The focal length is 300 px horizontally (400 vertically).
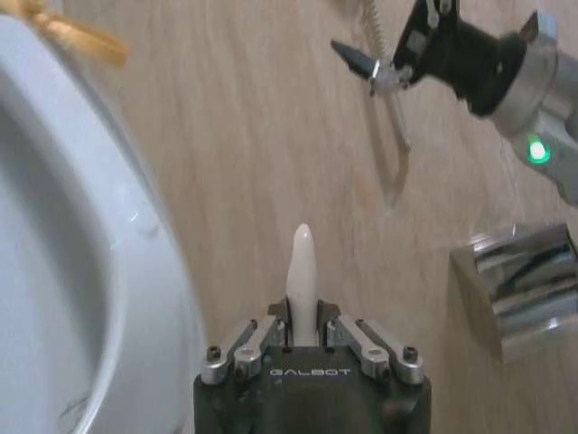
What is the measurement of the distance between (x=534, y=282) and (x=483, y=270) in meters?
0.07

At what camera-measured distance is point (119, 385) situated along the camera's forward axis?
201 mm

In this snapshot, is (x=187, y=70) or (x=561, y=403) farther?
(x=187, y=70)

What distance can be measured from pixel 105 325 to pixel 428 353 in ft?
1.63

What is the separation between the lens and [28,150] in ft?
0.78

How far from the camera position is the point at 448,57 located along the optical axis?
0.31m

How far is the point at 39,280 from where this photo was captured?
0.776 feet

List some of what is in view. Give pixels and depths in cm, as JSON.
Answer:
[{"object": "toilet brush", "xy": [302, 281], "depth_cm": 18.6}]

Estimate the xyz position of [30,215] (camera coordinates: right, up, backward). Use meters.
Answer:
(-0.217, 0.003, -0.242)

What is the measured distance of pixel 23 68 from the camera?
0.778 feet

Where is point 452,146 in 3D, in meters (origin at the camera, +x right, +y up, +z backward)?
(0.288, 0.100, -0.530)

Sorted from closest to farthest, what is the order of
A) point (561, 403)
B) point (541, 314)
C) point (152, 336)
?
point (152, 336)
point (541, 314)
point (561, 403)

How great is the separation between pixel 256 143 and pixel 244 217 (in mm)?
114

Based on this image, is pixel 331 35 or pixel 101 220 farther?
pixel 331 35

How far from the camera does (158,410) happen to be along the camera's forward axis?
0.24 metres

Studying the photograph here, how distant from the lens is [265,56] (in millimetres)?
611

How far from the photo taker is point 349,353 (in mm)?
131

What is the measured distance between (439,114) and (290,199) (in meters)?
0.30
